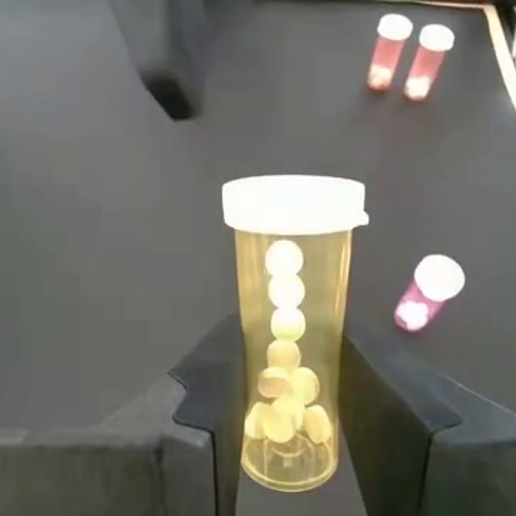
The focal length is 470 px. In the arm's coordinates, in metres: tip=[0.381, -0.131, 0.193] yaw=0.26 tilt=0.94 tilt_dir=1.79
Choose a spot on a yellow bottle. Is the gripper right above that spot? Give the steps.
Yellow bottle: at (285, 364)
Where the gripper would land: (286, 343)
Offset right in the picture ≈ -0.002 m
Offset up in the picture ≈ -0.010 m
Picture right, in the arm's axes = (cos(yaw), sin(yaw)) = (cos(0.26), sin(0.26)) = (0.966, 0.257)
Picture up, in the arm's axes = (-sin(yaw), cos(yaw)) = (-0.257, 0.966)
Move = offset right × picture right + offset up × picture up = -0.002 × (0.966, 0.257) + (-0.010) × (-0.257, 0.966) = (0.001, -0.010) m
New position = tip + move = (0.381, -0.131) + (0.001, -0.010) = (0.382, -0.141) m
Distance to move = √(0.001² + (-0.010)²) = 0.010 m
Lined up (within 0.02 m)? 0.010 < 0.02, so yes
